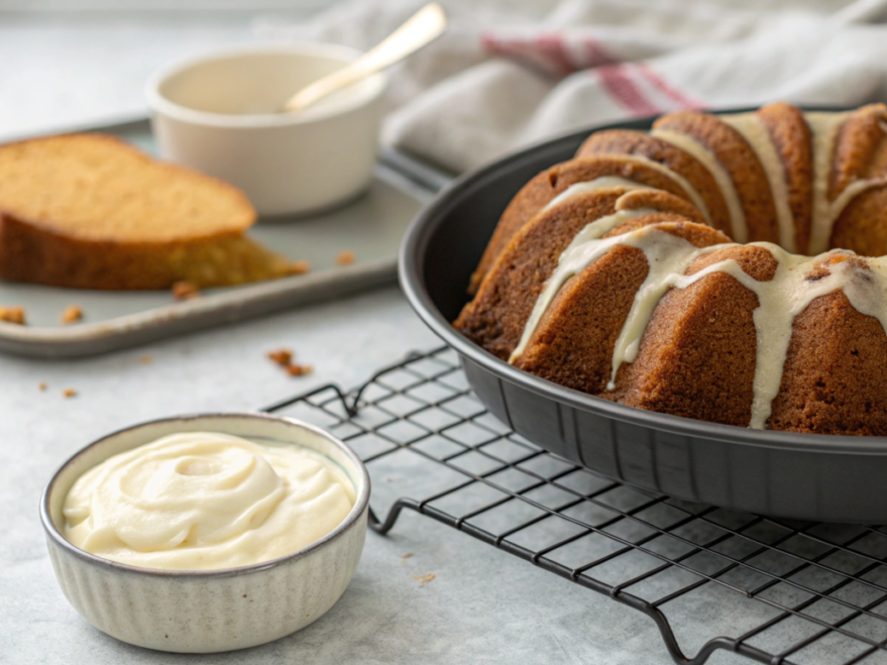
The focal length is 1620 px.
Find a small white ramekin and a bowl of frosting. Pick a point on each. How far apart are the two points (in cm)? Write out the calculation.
Small white ramekin: at (215, 590), depth ≈ 45.6 cm
Bowl of frosting: at (206, 528), depth ≈ 46.7 cm
Gap across the image ≈ 1.7 cm
Depth gap = 46.7 − 45.6 = 1.1 cm
Straight-line distance = √(gap across the image² + depth gap²) = √(1.7² + 1.1²) = 2.0 cm
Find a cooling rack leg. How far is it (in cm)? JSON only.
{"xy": [677, 648], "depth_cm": 46.8}
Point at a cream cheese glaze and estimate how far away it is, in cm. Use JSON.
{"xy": [207, 504], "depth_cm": 46.9}
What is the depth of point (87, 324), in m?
0.668
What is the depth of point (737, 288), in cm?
49.3
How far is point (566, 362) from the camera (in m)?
0.519
